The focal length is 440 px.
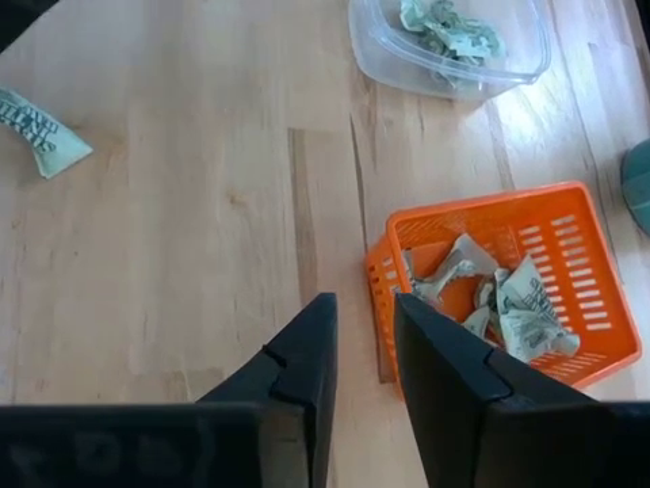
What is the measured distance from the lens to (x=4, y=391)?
0.617 feet

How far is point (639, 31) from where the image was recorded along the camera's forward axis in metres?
0.452

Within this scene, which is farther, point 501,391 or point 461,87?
point 461,87

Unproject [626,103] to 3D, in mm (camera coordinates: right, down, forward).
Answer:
(288, -134, 412)

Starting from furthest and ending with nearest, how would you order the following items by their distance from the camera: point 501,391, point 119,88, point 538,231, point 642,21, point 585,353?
point 642,21 > point 538,231 > point 585,353 > point 119,88 > point 501,391

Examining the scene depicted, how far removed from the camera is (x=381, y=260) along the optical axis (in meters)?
0.238

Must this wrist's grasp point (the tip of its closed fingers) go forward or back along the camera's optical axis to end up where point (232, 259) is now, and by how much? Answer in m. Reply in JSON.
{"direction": "forward", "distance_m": 0.128}

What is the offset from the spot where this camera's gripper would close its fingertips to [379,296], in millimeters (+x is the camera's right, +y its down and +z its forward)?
(19, 11, 142)

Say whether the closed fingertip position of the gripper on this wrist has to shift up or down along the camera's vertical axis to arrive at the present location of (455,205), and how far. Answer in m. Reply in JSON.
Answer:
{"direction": "up", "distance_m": 0.039}

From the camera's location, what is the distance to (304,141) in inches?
10.63

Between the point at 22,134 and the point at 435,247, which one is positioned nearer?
the point at 22,134

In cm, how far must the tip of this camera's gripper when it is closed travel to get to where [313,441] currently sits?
5.5

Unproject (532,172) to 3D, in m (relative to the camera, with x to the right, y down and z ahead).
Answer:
(0.163, -0.056, 0.341)

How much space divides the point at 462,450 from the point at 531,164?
321 mm

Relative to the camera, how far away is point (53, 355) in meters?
0.198

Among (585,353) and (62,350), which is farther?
(585,353)

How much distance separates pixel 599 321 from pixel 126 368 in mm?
274

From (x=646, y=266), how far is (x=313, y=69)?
0.322 m

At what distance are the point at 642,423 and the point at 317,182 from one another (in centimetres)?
23.9

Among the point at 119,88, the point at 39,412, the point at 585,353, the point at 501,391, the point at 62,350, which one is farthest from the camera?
the point at 585,353

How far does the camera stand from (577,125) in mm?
376

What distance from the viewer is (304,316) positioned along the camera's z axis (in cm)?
9.0

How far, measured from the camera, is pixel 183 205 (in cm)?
23.4

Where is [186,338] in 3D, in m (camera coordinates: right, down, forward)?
(-0.069, 0.046, 0.220)

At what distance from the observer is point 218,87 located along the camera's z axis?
25.7 centimetres

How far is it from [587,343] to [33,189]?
12.78 inches

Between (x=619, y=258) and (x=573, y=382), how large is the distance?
17.7cm
